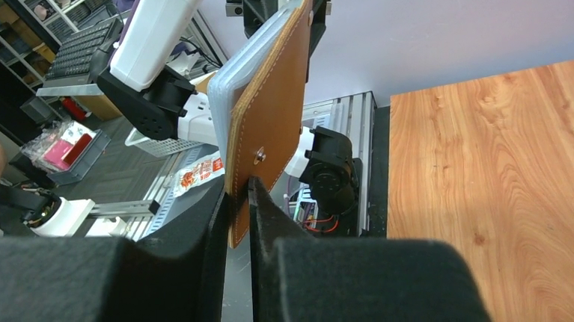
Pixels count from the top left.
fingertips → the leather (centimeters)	4.3
